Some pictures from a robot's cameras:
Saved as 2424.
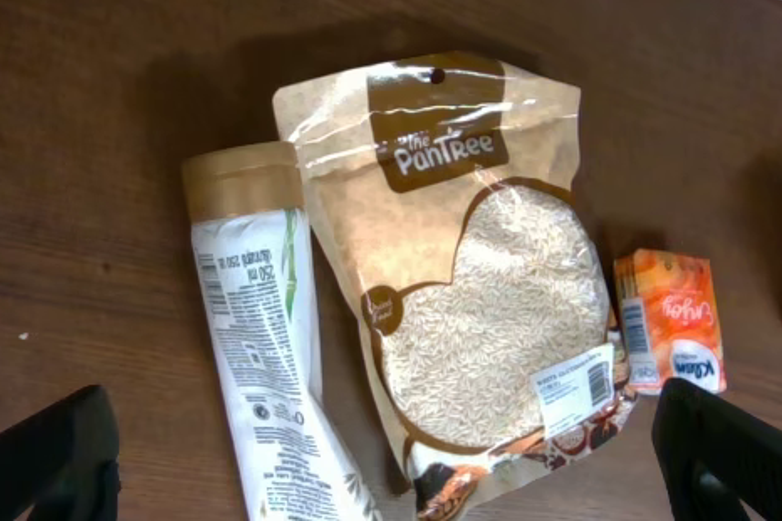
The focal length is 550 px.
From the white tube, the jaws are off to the right as seen in the photo.
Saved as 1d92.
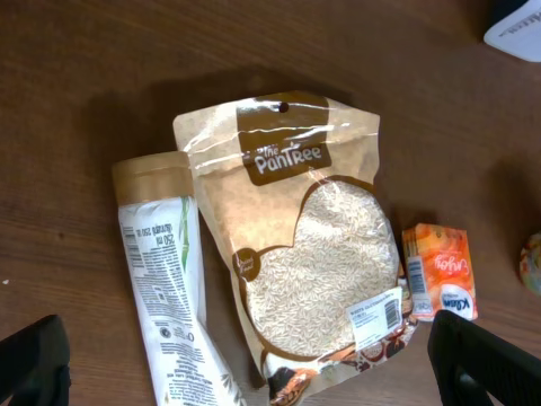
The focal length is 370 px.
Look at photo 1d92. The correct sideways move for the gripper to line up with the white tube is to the left.
